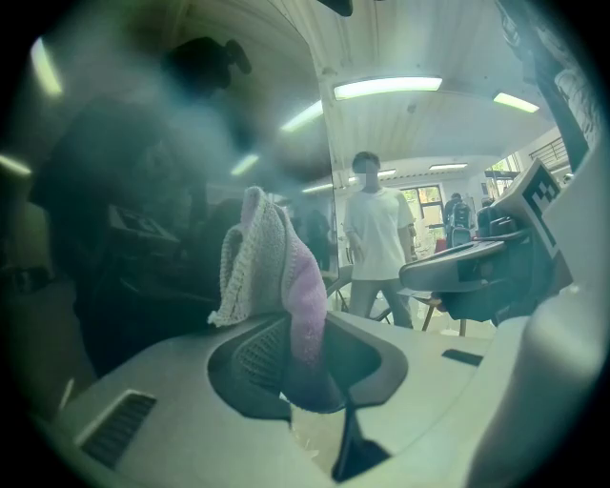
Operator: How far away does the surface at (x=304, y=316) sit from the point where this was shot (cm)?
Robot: 10.0 centimeters, roughly.
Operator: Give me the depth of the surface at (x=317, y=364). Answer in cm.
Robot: It's roughly 9.4 centimeters from the lens.
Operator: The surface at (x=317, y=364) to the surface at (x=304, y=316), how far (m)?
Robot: They're about 0.044 meters apart.
